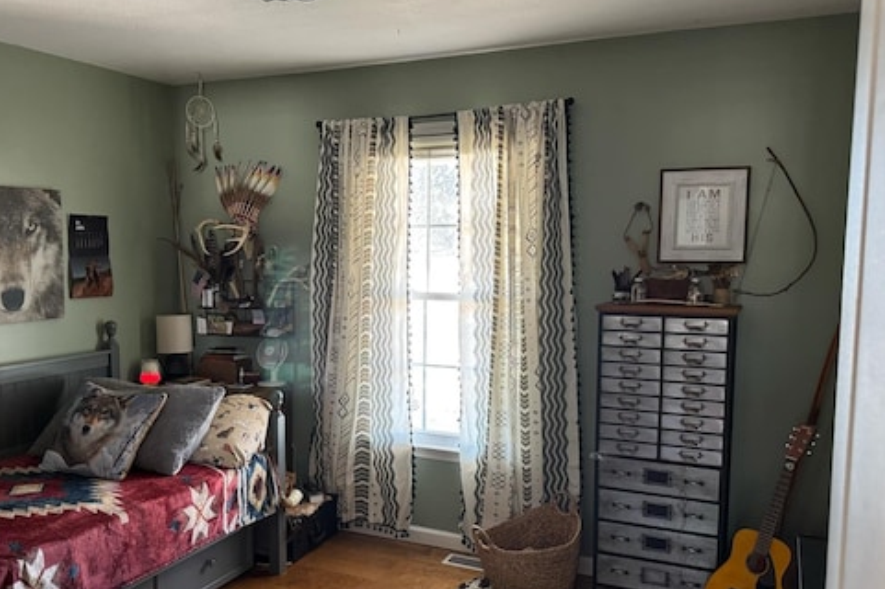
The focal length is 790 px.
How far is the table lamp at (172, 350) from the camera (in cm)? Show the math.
Edge pixels: (174, 314), (176, 379)
Physical size ≈ 37.1 cm
Size in the image = √((176 − 174)² + (379 − 314)²) = 65 px
Depth = focal length × physical size / size in the image = 790 × 37.1 / 65 = 450.9 cm
